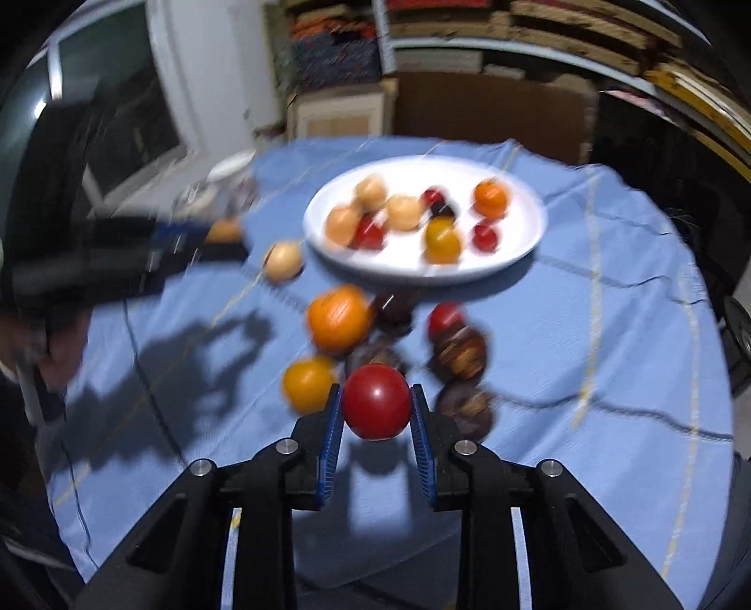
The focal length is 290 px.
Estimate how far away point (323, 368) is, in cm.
17.5
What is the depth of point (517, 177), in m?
0.38
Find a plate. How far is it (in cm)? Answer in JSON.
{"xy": [516, 258], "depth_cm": 21.0}
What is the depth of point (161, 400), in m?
0.20
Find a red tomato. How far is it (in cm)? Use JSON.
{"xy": [376, 402], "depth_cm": 10.5}
